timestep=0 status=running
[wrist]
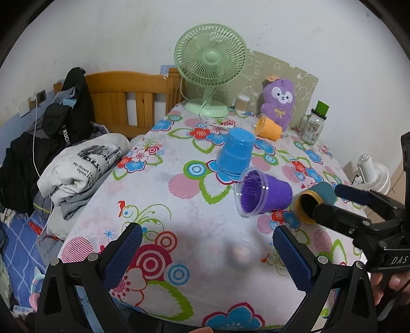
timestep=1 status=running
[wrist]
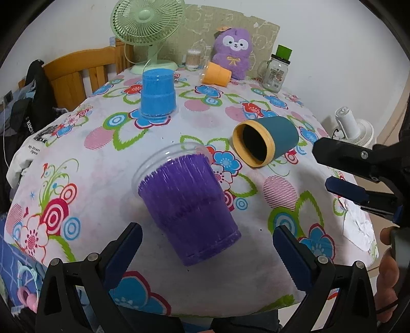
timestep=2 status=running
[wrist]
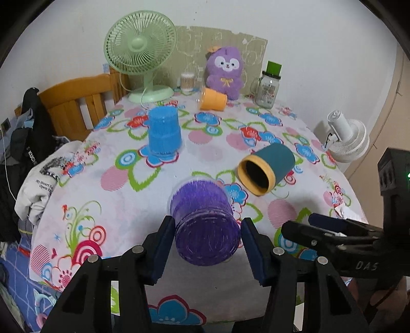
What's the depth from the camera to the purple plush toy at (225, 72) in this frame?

The depth of the purple plush toy at (225, 72) is 46.7cm.

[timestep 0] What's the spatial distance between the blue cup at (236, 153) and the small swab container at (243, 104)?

Straight-line distance, the blue cup at (236, 153) to the small swab container at (243, 104): 40.8cm.

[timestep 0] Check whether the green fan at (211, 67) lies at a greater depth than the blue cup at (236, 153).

Yes.

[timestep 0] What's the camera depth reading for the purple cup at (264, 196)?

The distance from the camera to the purple cup at (264, 196) is 20.9cm.

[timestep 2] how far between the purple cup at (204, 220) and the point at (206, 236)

Measured in 3D, the distance from the purple cup at (204, 220) to the point at (206, 236) is 1.3cm.

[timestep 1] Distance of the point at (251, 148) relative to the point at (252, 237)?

Measured in 3D, the distance from the point at (252, 237) to the point at (251, 148) is 13.4cm.

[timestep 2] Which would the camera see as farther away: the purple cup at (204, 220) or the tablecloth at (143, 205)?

Between the purple cup at (204, 220) and the tablecloth at (143, 205), the greater distance from the camera belongs to the tablecloth.

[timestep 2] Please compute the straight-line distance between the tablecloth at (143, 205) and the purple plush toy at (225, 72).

A string stretched from the tablecloth at (143, 205) to the purple plush toy at (225, 72) would measure 51.4cm.

